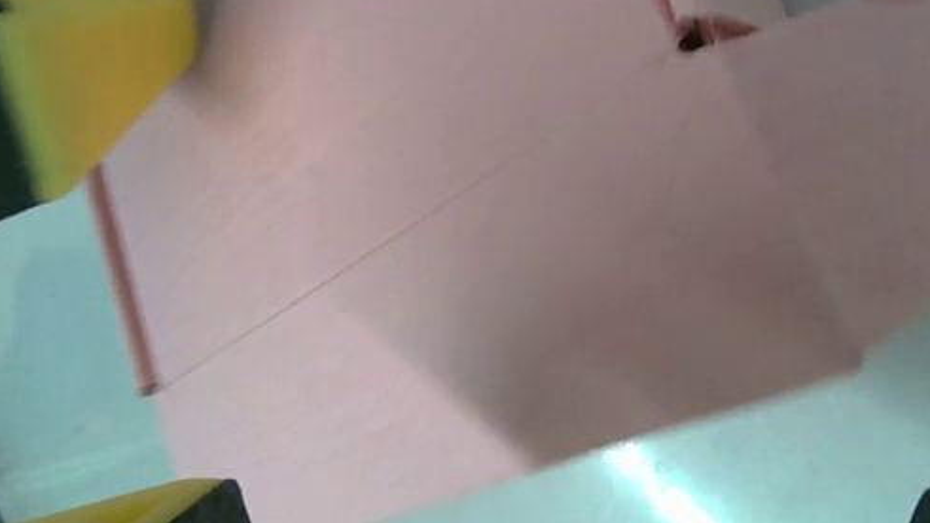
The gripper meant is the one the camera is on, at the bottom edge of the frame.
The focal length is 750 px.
What's the left-right and up-down distance between where the gripper is pointing and the box located at 438,177 (cm)? A rough figure will do. Digits only. Positive means right and up.

[-2, +3]

Does the TCP fall short of the box located at 438,177 after 2 centimeters along its heading?

Yes.

